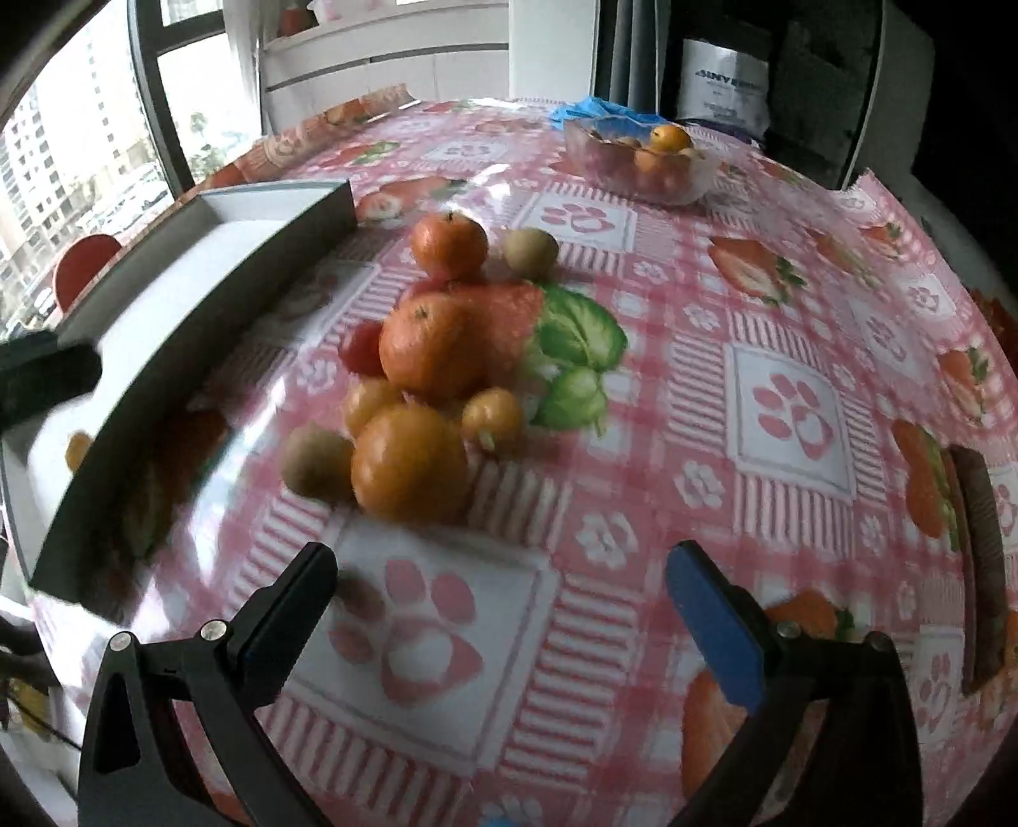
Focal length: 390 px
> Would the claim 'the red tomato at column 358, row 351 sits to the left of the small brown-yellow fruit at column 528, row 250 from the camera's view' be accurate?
Yes
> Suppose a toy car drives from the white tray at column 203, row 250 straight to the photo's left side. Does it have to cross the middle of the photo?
No
